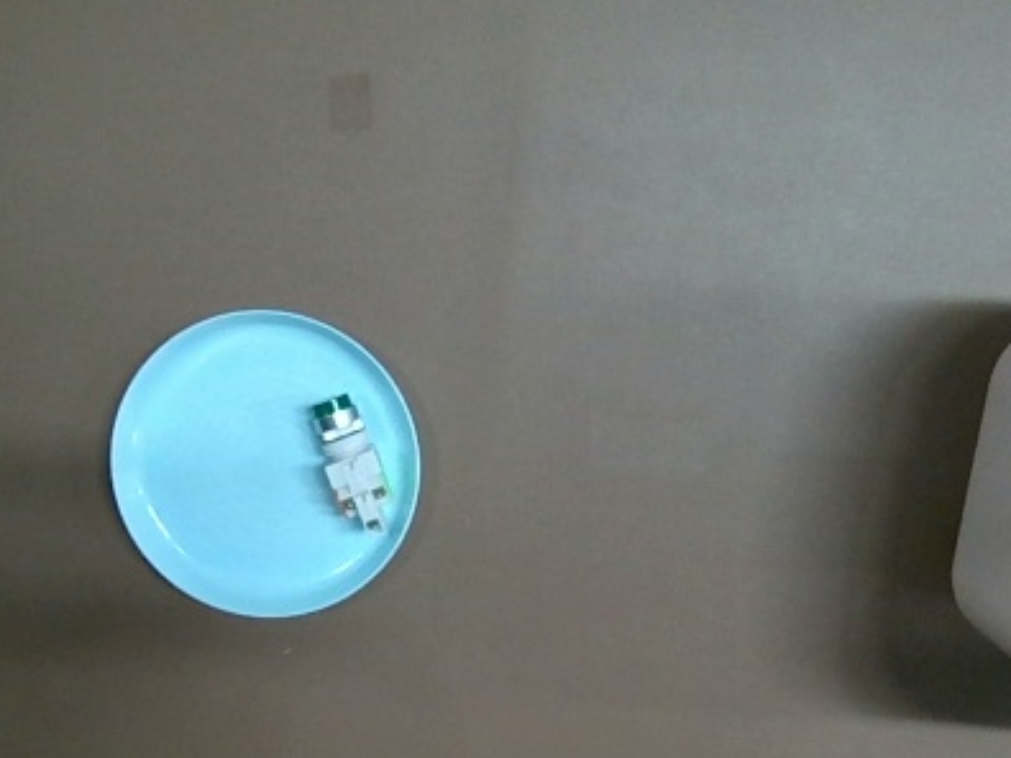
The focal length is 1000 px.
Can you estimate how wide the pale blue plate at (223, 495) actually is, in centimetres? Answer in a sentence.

The real width of the pale blue plate at (223, 495) is roughly 18.4 centimeters.

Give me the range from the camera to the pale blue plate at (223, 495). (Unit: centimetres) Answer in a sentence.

The pale blue plate at (223, 495) is at a depth of 60.4 centimeters.

